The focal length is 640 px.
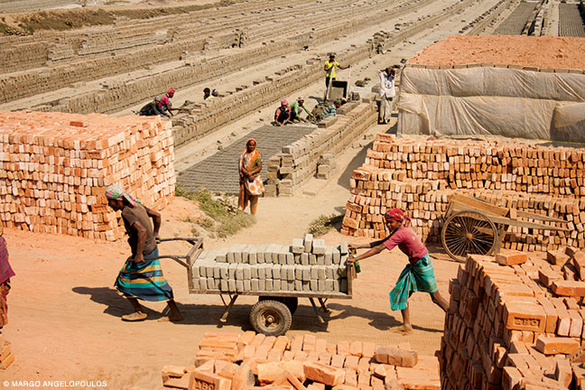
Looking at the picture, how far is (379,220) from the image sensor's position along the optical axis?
11.9 m

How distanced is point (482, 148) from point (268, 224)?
4.35 metres

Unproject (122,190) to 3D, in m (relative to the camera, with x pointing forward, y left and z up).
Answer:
(7.37, 1.96, 0.05)

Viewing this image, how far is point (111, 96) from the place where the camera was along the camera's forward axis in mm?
22062

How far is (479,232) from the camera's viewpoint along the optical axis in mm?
10758

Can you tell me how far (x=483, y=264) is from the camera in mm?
6758

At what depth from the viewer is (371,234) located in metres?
11.9

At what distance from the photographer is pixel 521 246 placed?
37.1 feet

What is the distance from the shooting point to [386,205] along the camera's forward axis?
11.8m

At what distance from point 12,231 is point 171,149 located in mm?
3189

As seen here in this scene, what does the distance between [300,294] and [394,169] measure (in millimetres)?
5631

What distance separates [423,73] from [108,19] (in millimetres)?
30142

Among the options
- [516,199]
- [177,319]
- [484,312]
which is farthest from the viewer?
[516,199]

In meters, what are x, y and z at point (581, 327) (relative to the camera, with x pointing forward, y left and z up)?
(5.57, -2.51, -1.15)

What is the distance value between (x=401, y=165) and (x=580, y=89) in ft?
18.6

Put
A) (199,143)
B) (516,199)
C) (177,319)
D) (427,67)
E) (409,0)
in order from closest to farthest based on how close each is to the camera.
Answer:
(177,319)
(516,199)
(427,67)
(199,143)
(409,0)

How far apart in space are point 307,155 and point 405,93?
328cm

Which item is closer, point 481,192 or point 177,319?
point 177,319

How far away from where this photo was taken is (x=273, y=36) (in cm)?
3966

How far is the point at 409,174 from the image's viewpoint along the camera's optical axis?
488 inches

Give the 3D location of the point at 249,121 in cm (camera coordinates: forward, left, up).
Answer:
(2156, 144, 247)

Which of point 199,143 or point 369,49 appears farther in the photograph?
point 369,49
